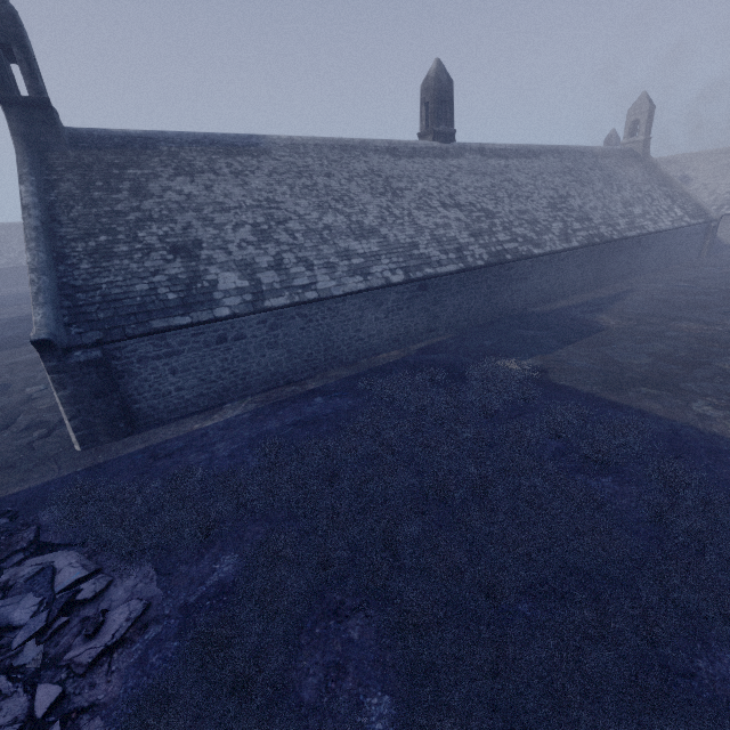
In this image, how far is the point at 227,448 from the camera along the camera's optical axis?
9.61m

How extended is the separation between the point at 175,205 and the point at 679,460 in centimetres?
1618

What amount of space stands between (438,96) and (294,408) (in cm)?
2006

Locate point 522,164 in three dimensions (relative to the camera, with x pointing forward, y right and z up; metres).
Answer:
(23.94, 10.36, 13.13)

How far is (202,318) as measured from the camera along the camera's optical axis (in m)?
11.0

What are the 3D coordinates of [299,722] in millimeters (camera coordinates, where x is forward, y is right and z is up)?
(4219, -758, -4133)

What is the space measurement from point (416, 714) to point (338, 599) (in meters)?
1.88

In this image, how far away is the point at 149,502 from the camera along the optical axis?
26.0 ft

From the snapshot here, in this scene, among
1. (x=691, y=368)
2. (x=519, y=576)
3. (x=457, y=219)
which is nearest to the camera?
(x=519, y=576)

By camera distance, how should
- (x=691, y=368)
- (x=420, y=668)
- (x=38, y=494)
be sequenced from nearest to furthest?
(x=420, y=668) → (x=38, y=494) → (x=691, y=368)

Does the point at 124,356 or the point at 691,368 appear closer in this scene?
the point at 124,356

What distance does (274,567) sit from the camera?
5.80m

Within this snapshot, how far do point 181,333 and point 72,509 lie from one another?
5214 mm

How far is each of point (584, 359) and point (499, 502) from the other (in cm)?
876

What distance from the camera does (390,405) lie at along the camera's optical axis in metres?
11.1

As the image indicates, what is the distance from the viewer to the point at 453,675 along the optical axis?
13.7ft

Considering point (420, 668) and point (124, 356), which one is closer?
point (420, 668)

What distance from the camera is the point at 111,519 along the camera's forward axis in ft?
23.1

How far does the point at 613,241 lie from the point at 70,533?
2793 cm

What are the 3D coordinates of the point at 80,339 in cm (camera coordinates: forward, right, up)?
(960, -749, 68)

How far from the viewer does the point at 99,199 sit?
11945mm

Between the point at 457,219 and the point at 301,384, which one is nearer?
the point at 301,384

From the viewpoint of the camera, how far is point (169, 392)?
11.2 meters
